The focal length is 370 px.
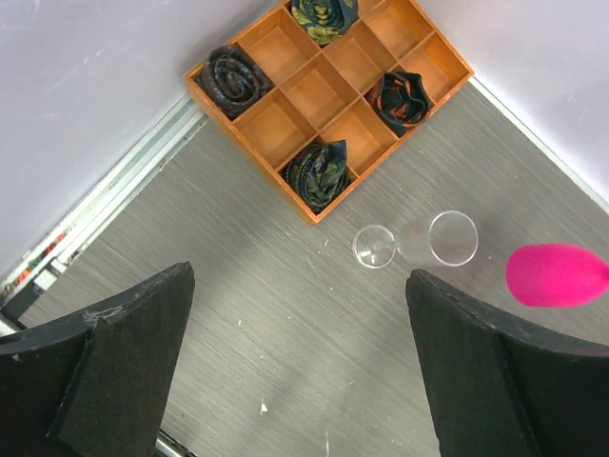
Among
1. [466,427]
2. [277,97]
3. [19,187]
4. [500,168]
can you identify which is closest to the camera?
[466,427]

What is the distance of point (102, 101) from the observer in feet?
1.349

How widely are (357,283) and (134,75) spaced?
0.396 metres

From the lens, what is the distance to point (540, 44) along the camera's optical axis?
52.1 centimetres

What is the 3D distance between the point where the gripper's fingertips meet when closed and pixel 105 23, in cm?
32.4

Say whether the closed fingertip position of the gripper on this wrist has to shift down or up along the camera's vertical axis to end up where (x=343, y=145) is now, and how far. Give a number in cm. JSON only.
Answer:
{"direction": "up", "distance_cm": 12.4}

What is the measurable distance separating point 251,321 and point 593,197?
0.621 m

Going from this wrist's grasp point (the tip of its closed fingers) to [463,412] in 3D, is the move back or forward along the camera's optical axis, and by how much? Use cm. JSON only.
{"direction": "back", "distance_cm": 5.2}

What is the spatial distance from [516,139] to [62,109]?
655 millimetres

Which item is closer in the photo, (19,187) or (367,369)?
(19,187)

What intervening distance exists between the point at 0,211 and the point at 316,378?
435 mm

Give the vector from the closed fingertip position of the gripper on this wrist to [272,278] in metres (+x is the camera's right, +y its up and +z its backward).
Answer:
(-0.044, -0.051, -0.380)

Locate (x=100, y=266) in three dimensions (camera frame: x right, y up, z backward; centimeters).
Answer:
(-27.0, -4.7, -48.9)

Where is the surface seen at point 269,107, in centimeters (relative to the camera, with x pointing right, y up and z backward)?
(-5.2, 18.1, -54.7)

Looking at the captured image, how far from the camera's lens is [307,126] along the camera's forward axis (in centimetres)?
52.5

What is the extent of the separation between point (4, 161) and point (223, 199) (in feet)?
0.808

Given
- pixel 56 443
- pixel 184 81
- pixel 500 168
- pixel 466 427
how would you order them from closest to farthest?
1. pixel 56 443
2. pixel 466 427
3. pixel 184 81
4. pixel 500 168

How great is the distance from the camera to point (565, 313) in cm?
61.4

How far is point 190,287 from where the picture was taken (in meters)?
0.149

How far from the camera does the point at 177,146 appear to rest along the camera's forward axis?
20.72 inches

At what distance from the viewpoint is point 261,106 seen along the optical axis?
1.708ft

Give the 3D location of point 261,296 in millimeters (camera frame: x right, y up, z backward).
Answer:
(-61, -93, -525)

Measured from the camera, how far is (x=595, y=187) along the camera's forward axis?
64.4 centimetres

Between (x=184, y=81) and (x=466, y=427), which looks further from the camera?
(x=184, y=81)

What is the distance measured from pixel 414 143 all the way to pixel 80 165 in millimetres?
478

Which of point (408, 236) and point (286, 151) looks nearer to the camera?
point (408, 236)

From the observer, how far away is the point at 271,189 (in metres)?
0.540
